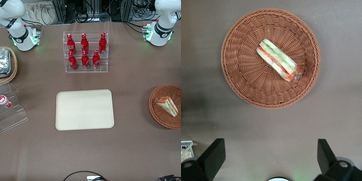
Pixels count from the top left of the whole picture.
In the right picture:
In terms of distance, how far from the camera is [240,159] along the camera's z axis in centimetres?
66.2

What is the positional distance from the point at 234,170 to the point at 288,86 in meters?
0.444

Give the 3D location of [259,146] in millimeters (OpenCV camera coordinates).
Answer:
(-48, 224, 634)

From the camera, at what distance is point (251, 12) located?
1.582 ft

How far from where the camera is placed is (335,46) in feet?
1.608

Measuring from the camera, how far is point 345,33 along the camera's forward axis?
1.559 feet

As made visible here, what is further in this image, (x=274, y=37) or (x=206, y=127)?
(x=206, y=127)

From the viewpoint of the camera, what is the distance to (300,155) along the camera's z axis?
24.88 inches

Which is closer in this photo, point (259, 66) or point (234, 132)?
point (259, 66)

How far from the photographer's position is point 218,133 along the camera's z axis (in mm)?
628

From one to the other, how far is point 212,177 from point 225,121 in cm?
49.9

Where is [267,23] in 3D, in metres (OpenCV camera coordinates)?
(-0.013, -0.200, 0.470)

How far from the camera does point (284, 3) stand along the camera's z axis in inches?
18.34

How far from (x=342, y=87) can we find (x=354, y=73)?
6.1cm

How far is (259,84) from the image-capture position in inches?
21.19

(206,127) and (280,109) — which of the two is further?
(206,127)

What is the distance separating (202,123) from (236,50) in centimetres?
31.5
